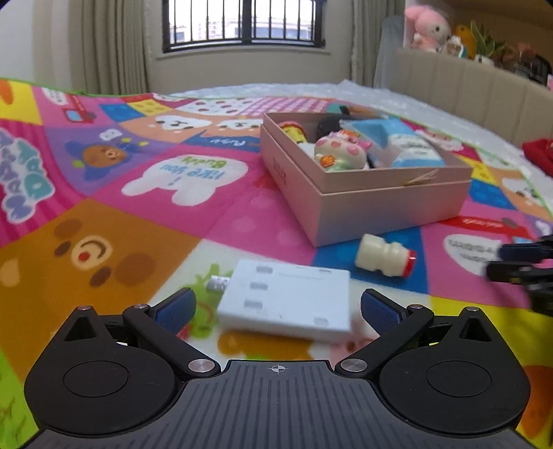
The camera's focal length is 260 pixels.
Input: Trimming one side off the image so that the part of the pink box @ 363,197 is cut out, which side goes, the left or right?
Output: right
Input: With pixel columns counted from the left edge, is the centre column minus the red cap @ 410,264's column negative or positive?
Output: negative
